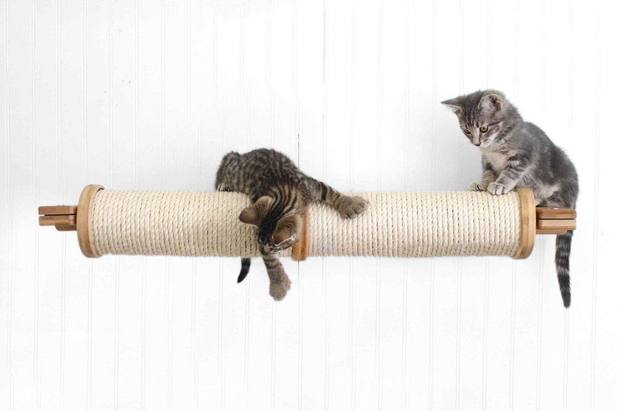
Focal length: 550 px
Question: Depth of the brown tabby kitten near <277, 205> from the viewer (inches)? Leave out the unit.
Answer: 33.4

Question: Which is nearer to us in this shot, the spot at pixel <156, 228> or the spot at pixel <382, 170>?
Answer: spot at pixel <156, 228>

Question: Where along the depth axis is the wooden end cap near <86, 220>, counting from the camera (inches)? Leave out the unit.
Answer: 34.0

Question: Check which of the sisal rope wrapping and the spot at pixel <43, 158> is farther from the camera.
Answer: spot at pixel <43, 158>

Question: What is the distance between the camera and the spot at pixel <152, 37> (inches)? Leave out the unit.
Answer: 40.9

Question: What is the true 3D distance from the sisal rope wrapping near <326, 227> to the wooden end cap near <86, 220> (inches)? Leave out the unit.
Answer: 14.9

